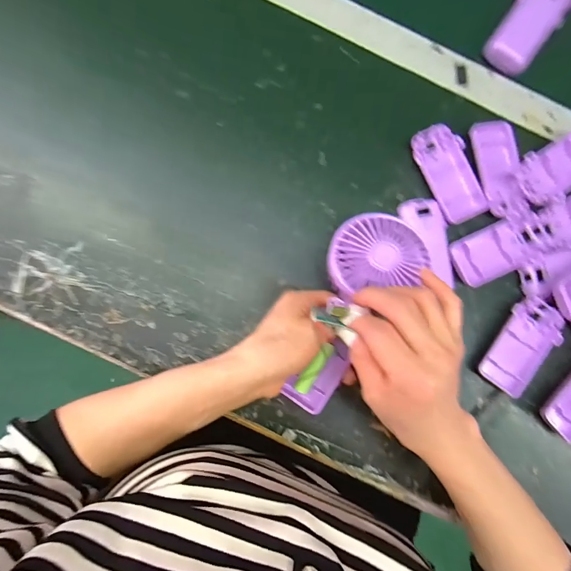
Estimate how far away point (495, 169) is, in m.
0.34
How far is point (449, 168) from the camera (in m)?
0.34
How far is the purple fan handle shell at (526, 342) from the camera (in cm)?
33.7
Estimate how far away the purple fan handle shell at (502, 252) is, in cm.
34.4
